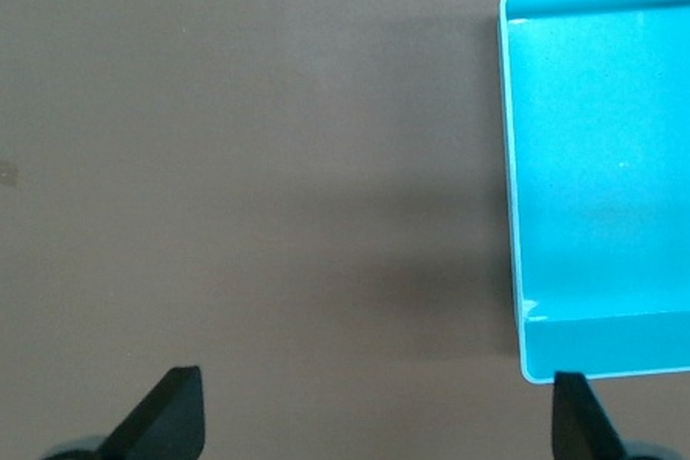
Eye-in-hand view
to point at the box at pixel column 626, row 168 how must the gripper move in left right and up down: I'd say 20.6 centimetres to the right and 1.5 centimetres up.
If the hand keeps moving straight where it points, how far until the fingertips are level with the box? Something like 39.9 centimetres.
